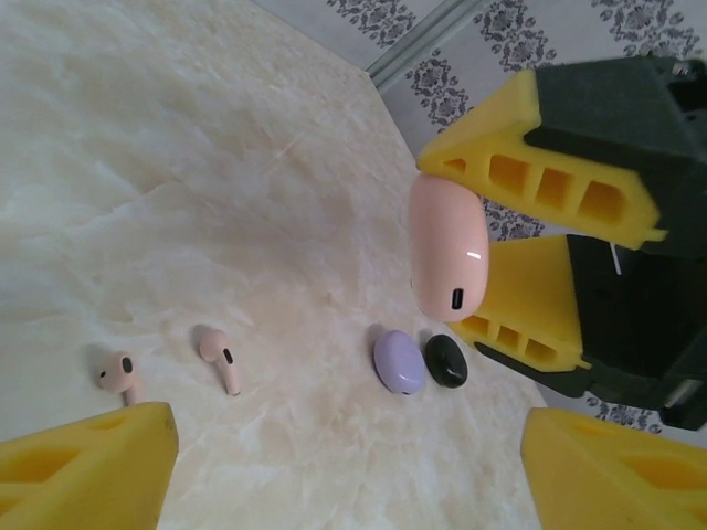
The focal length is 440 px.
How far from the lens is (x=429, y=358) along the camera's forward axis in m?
0.382

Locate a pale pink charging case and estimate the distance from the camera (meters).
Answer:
(447, 248), 0.118 meters

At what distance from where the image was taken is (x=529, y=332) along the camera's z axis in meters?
0.146

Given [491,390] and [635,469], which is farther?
[491,390]

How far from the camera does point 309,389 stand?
0.257 metres

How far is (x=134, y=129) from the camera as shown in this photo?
0.246 m

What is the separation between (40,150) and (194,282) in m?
0.091

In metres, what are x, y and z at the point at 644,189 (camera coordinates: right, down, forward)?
(0.066, -0.017, 0.094)

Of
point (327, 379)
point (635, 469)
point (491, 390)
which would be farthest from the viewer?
point (491, 390)

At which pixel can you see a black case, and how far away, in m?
(447, 360), 0.377 m

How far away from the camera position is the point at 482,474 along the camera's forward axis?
36.8cm

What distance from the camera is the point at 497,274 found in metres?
0.162

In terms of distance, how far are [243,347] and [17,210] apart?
4.66 inches

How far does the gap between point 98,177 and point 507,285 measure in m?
0.196

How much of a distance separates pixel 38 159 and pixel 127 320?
8.3 cm

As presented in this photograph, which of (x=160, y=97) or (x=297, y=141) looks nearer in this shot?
(x=160, y=97)

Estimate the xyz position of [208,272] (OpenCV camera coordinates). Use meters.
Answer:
(-0.076, 0.002, 0.240)

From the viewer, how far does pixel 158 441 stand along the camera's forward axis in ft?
0.283

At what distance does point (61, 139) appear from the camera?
206 mm

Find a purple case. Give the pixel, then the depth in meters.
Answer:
(398, 360), 0.313 meters
